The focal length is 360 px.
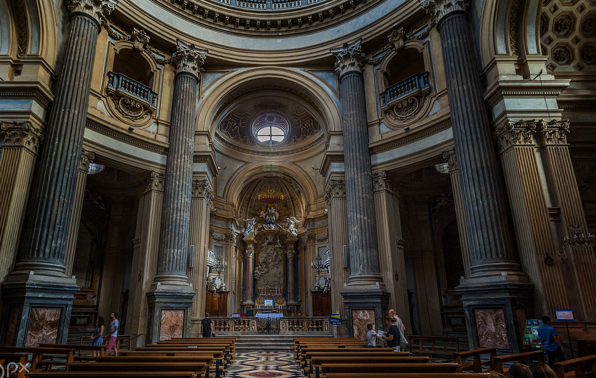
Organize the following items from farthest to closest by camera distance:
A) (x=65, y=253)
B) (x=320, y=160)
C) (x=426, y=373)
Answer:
(x=320, y=160), (x=65, y=253), (x=426, y=373)

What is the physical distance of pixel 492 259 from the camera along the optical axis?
855 centimetres

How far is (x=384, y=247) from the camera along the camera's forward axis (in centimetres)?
1185

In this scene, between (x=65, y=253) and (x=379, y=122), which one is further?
(x=379, y=122)

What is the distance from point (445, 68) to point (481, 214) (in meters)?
4.53

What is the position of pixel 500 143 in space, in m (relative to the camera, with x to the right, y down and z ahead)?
(5.17, -1.15, 9.50)

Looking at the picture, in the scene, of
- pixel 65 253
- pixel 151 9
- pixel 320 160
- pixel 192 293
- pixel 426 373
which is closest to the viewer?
pixel 426 373

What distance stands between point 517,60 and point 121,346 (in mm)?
14392

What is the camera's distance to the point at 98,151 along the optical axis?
10.9 metres

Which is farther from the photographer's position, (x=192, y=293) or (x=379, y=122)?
(x=379, y=122)

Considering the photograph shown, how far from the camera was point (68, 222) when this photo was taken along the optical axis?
8.80m

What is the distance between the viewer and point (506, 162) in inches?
363

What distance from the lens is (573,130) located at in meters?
10.3

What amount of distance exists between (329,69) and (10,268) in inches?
512

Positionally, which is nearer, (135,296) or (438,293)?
(135,296)

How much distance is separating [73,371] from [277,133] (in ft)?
71.3

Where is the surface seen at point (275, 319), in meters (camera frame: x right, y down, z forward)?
(-0.88, 4.92, 13.18)

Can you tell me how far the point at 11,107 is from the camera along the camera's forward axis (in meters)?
8.65

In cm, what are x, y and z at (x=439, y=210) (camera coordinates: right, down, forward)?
(629, 98, 1629)

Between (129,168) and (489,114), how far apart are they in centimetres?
1113

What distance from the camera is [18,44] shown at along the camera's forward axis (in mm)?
9341

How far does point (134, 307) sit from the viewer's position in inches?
435

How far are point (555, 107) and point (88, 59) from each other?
12621mm
